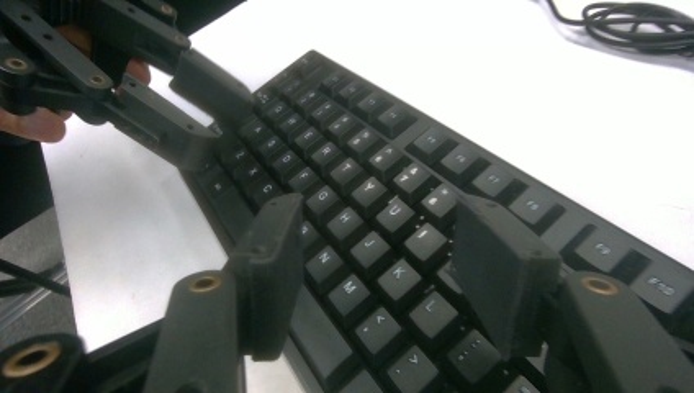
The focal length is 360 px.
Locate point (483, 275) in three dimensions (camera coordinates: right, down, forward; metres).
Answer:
(0.032, 0.019, 0.084)

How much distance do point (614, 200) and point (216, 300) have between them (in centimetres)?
17.3

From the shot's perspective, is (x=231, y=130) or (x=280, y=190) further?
(x=231, y=130)

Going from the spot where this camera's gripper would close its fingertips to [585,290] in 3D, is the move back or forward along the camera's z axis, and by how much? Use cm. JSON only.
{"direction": "back", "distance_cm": 4.9}

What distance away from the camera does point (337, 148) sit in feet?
0.65

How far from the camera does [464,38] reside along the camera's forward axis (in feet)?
0.83

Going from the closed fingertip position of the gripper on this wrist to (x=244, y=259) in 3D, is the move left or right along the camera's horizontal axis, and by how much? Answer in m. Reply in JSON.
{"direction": "left", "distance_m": 0.029}

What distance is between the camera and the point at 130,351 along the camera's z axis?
0.06 m

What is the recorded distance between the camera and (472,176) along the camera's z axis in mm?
163

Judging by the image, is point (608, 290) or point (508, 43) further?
point (508, 43)

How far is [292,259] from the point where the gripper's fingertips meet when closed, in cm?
3.5

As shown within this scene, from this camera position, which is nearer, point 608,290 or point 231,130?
point 608,290

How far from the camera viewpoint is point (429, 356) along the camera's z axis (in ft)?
0.42

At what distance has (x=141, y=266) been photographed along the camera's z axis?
0.697 ft

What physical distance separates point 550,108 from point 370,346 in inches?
6.37

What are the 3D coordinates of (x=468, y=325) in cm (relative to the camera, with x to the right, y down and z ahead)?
(4.4, 4.6, 12.8)

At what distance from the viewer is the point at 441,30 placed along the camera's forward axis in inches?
10.46

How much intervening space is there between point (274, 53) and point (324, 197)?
7.54 inches

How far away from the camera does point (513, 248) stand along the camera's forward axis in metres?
0.07

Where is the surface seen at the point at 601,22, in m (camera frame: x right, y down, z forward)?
(0.151, -0.103, 0.209)

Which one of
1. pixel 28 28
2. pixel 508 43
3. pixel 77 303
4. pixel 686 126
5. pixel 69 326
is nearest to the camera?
pixel 28 28

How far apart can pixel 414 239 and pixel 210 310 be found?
10.3 cm

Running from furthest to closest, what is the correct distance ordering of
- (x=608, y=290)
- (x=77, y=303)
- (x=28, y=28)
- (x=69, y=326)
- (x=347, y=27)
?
(x=69, y=326) → (x=347, y=27) → (x=77, y=303) → (x=28, y=28) → (x=608, y=290)

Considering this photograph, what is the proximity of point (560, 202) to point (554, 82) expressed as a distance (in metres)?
0.10

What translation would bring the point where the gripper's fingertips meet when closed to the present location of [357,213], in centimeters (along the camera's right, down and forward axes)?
(-0.3, 0.2, 6.1)

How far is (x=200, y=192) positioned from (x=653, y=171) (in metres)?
0.23

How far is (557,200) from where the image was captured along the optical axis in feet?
0.47
